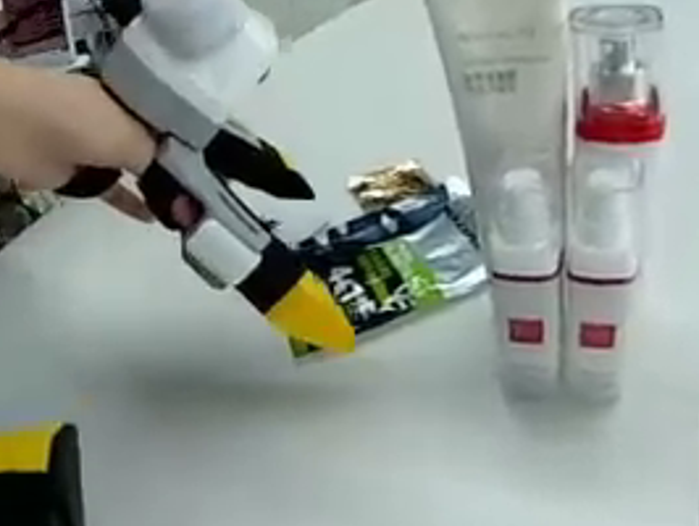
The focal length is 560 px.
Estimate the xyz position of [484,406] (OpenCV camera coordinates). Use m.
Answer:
(0.064, 0.071, 0.259)

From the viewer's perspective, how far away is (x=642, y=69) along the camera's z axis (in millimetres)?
182

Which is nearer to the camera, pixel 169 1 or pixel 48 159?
pixel 169 1

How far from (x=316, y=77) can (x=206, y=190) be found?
1.718 feet

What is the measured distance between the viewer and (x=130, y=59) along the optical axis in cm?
21.9

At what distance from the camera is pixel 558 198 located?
0.197 metres

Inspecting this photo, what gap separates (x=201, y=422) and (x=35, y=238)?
372 mm

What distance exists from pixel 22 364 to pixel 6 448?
0.343 m

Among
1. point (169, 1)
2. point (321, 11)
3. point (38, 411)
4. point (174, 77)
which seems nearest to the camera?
point (169, 1)

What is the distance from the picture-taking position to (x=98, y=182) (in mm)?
258

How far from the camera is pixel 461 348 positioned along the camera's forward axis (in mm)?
293

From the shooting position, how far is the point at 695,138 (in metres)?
0.384

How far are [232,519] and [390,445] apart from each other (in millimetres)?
84

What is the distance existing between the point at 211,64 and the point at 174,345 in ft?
0.642

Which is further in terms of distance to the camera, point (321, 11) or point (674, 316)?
point (321, 11)

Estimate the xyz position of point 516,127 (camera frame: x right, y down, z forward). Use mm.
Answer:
(70, -56, 218)

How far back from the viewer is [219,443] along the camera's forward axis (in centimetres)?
28.0

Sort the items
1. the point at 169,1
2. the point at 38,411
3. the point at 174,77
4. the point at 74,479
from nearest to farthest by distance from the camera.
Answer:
the point at 74,479
the point at 169,1
the point at 174,77
the point at 38,411

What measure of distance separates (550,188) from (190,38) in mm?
160

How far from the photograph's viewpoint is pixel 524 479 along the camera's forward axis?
22.1 cm

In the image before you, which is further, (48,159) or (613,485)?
(48,159)

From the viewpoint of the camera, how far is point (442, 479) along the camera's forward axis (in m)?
0.233

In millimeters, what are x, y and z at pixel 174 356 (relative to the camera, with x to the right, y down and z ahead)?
(-113, 62, 343)
